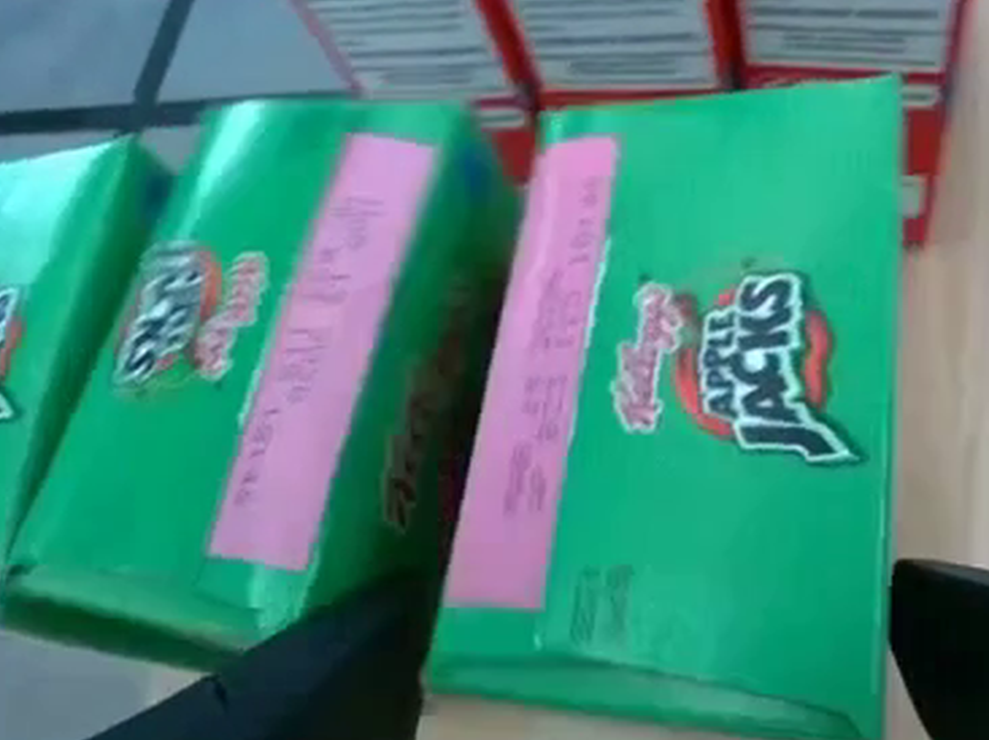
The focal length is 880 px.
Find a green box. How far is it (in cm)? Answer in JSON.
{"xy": [247, 490], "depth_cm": 10.1}
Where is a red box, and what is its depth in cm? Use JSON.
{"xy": [847, 17], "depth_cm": 15.7}
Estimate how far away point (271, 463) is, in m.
0.101
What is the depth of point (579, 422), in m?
0.093
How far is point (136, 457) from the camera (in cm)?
10.7
